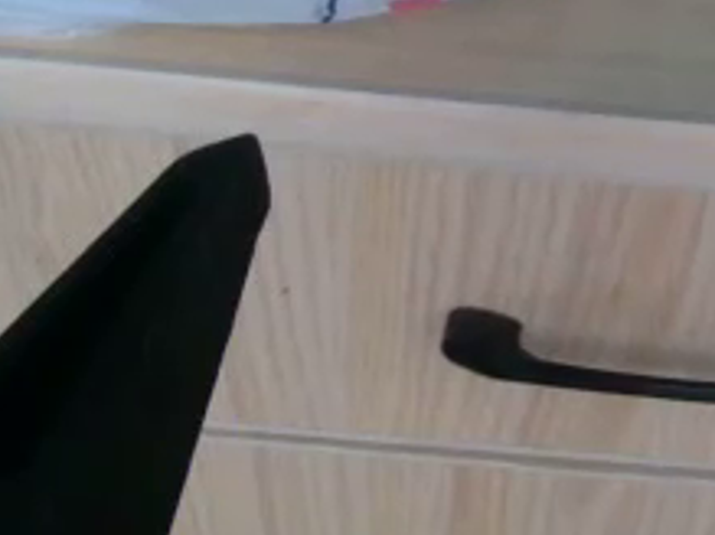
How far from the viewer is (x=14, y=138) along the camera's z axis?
0.273 meters

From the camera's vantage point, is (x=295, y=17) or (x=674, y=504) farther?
(x=674, y=504)

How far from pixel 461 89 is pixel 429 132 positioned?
0.013m

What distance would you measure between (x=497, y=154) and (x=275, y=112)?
0.051 m

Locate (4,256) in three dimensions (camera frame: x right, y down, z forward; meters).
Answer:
(-0.089, -0.003, 0.308)

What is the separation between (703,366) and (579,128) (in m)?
0.091

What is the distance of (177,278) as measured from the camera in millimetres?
108

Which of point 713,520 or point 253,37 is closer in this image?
point 253,37

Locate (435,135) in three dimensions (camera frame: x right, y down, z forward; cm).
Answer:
(1.8, -3.0, 24.6)

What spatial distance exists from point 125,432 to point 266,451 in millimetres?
261

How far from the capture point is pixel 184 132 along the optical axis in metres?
0.259

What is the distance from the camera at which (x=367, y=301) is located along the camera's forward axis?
11.60 inches

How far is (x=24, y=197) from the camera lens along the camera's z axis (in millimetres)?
288

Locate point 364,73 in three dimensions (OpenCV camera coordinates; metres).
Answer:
(0.002, -0.045, 0.252)

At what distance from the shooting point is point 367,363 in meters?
0.314

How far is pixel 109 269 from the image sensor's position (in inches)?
4.12

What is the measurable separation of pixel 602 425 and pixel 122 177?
15.1 centimetres

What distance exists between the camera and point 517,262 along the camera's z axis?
0.889ft

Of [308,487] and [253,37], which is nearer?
[253,37]

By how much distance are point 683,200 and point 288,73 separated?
9.7cm

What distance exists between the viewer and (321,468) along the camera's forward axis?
35.7 cm
